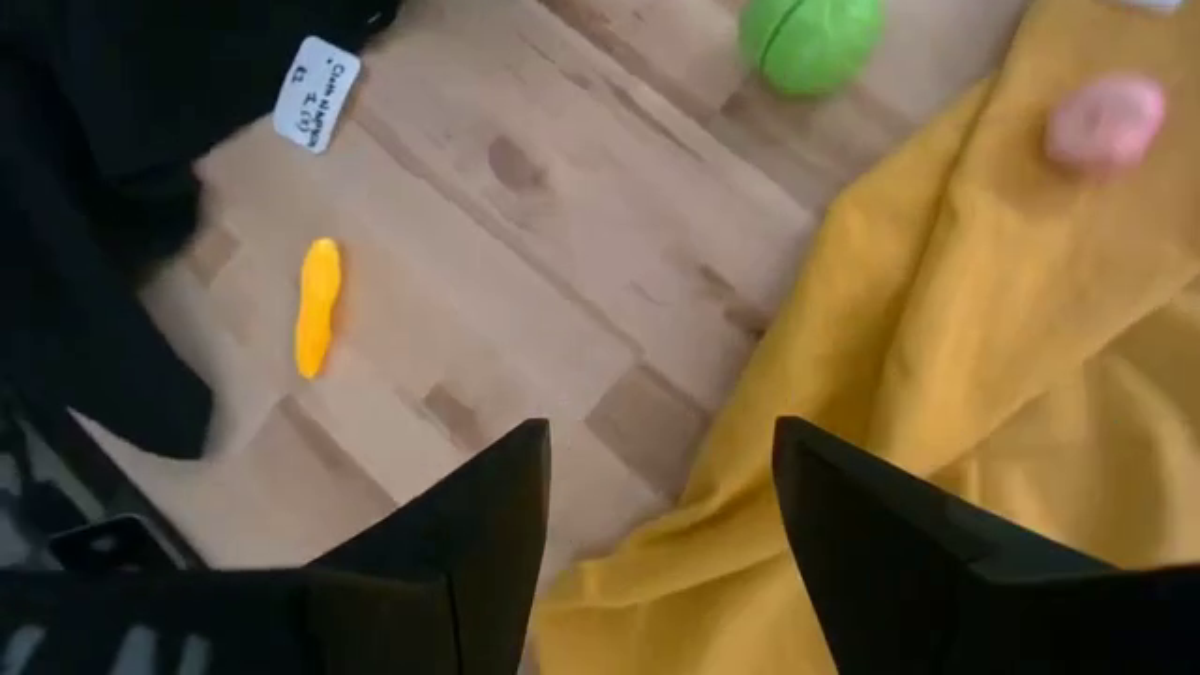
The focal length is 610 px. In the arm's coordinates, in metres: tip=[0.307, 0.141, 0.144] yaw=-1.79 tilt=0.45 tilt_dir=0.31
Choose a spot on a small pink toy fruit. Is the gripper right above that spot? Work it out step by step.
Small pink toy fruit: at (1107, 122)
Going straight down, the gripper lands at: (724, 392)
Error right in the image ~ 0.127 m
Error up in the image ~ 0.093 m
Image right, in the arm's axes = (cos(yaw), sin(yaw)) = (cos(-1.79), sin(-1.79)) = (-0.217, -0.976)
Image up, in the arm's axes = (-sin(yaw), cos(yaw)) = (0.976, -0.217)
Move = error right * image right + error up * image up = 0.127 * (-0.217, -0.976) + 0.093 * (0.976, -0.217) = (0.063, -0.144) m
Goal = tip + move = (0.307, 0.141) + (0.063, -0.144) = (0.370, -0.003) m
Distance to move = sqrt(0.063**2 + (-0.144)**2) = 0.157 m
Lined up (within 0.02 m)? 0.157 >= 0.02, so no
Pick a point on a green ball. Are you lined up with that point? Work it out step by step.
Green ball: at (807, 38)
Going straight down, the gripper lands at: (724, 392)
Error right in the image ~ 0.032 m
Error up in the image ~ 0.131 m
Image right, in the arm's axes = (cos(yaw), sin(yaw)) = (cos(-1.79), sin(-1.79)) = (-0.217, -0.976)
Image up, in the arm's axes = (-sin(yaw), cos(yaw)) = (0.976, -0.217)
Move = error right * image right + error up * image up = 0.032 * (-0.217, -0.976) + 0.131 * (0.976, -0.217) = (0.121, -0.060) m
Goal = tip + move = (0.307, 0.141) + (0.121, -0.060) = (0.428, 0.081) m
Distance to move = sqrt(0.121**2 + (-0.060)**2) = 0.135 m
Lined up (within 0.02 m)? 0.135 >= 0.02, so no
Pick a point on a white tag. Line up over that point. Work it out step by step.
White tag: at (323, 74)
Going straight down, the gripper lands at: (724, 392)
Error right in the image ~ -0.190 m
Error up in the image ~ 0.151 m
Image right, in the arm's axes = (cos(yaw), sin(yaw)) = (cos(-1.79), sin(-1.79)) = (-0.217, -0.976)
Image up, in the arm's axes = (-sin(yaw), cos(yaw)) = (0.976, -0.217)
Move = error right * image right + error up * image up = -0.190 * (-0.217, -0.976) + 0.151 * (0.976, -0.217) = (0.189, 0.153) m
Goal = tip + move = (0.307, 0.141) + (0.189, 0.153) = (0.496, 0.294) m
Distance to move = sqrt(0.189**2 + 0.153**2) = 0.243 m
Lined up before the move (within 0.02 m)? 0.243 >= 0.02, so no
